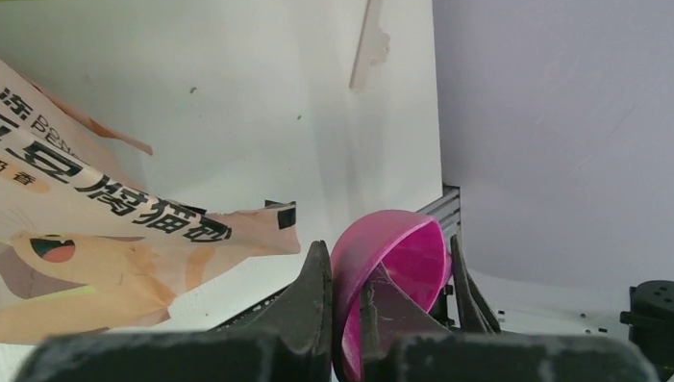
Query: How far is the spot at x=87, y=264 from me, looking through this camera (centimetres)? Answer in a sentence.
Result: From where the picture was taken, the spot at x=87, y=264 is about 27.3 centimeters away.
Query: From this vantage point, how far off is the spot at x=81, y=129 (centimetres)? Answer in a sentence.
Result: Seen from the camera, the spot at x=81, y=129 lies at a depth of 26.2 centimeters.
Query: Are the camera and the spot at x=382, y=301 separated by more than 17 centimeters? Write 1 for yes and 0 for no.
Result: 0
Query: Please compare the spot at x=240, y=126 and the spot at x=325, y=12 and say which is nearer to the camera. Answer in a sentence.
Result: The nearer to the camera, of the spot at x=240, y=126 and the spot at x=325, y=12, is the spot at x=240, y=126.
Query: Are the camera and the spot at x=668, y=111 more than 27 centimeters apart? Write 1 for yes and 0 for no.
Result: 1
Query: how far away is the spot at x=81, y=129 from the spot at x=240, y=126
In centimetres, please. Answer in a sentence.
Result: The distance separating the spot at x=240, y=126 and the spot at x=81, y=129 is roughly 19.6 centimeters.
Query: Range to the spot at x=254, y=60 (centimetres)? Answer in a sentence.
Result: The camera sees the spot at x=254, y=60 at a depth of 45.4 centimeters.
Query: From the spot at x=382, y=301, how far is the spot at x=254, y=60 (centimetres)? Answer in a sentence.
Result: The vector from the spot at x=382, y=301 to the spot at x=254, y=60 has a length of 41.1 centimeters.
